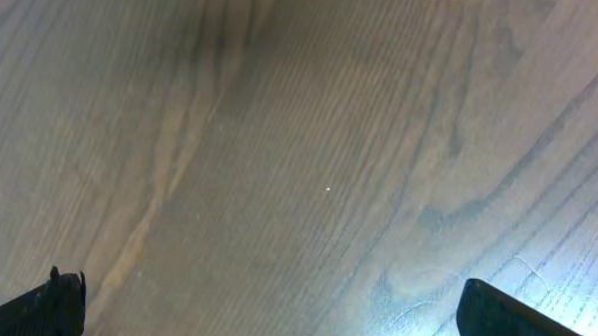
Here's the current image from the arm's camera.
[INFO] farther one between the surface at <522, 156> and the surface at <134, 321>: the surface at <134, 321>
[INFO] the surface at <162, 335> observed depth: 33 centimetres
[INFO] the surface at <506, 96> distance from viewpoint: 27 centimetres
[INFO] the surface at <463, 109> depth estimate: 28 centimetres
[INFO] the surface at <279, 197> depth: 30 centimetres
